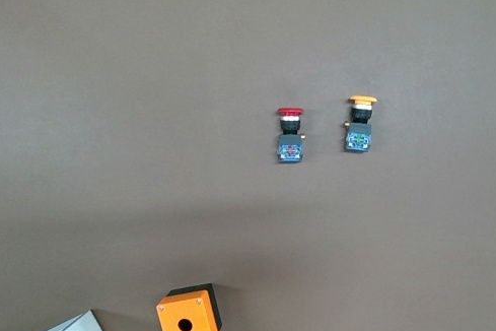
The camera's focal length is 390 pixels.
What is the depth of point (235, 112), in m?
0.59
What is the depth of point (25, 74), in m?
0.59
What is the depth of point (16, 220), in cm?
62.9
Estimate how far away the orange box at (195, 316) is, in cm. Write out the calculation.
Real size: about 8.5 cm
Endpoints: (162, 325), (218, 311)
Size in pixels = sqrt((218 - 162)^2 + (325 - 311)^2) = 58 px
Depth = focal length * real size / size in pixels = 390 * 8.5 / 58 = 57.2 cm
